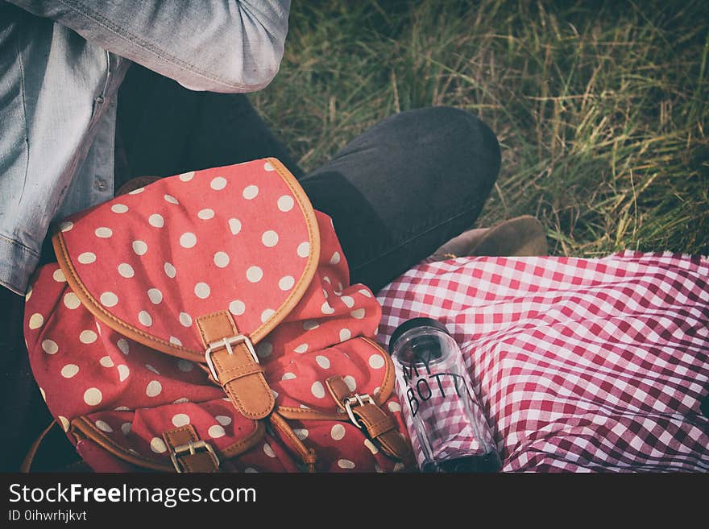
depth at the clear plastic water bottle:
865 mm.
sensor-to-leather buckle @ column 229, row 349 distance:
781 mm.
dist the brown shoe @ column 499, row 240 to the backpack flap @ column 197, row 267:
433 mm.
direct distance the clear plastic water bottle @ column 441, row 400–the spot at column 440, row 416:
16 mm.
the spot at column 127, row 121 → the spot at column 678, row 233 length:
663 mm.
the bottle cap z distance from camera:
872 mm.
